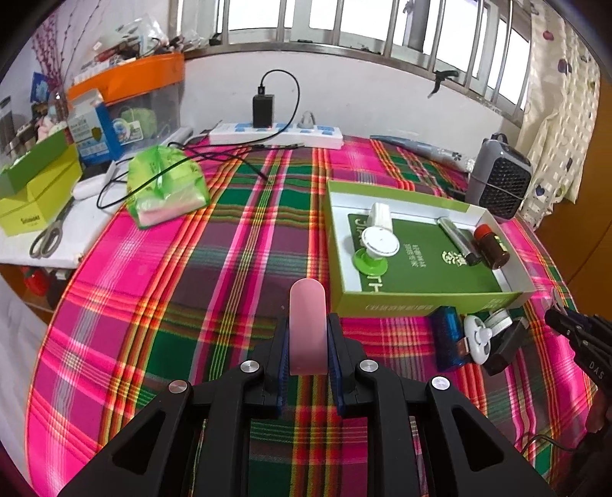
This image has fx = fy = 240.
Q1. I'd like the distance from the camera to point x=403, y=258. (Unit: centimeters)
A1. Close to 22 cm.

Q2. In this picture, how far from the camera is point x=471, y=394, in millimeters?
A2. It's roughly 133 mm from the lens.

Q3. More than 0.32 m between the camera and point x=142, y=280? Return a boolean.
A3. false

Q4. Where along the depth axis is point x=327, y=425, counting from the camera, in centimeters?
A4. 12 cm.

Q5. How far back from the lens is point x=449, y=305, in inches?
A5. It's roughly 7 in from the lens.

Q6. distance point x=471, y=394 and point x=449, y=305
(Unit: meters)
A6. I get 0.08 m.

